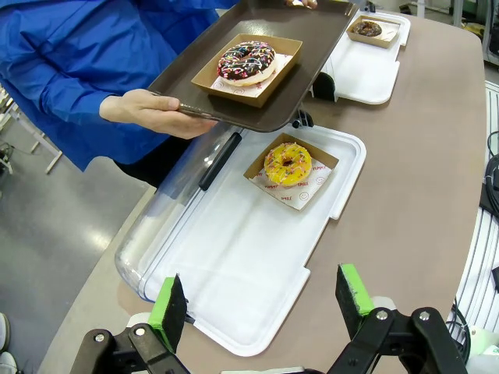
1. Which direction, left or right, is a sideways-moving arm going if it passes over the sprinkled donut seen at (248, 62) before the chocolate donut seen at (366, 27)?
right
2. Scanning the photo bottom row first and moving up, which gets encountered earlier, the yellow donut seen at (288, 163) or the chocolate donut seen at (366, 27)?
the yellow donut
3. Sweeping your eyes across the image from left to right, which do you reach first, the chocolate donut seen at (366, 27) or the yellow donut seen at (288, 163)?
the yellow donut
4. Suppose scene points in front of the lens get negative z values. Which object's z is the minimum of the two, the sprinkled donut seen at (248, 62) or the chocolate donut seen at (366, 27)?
the chocolate donut
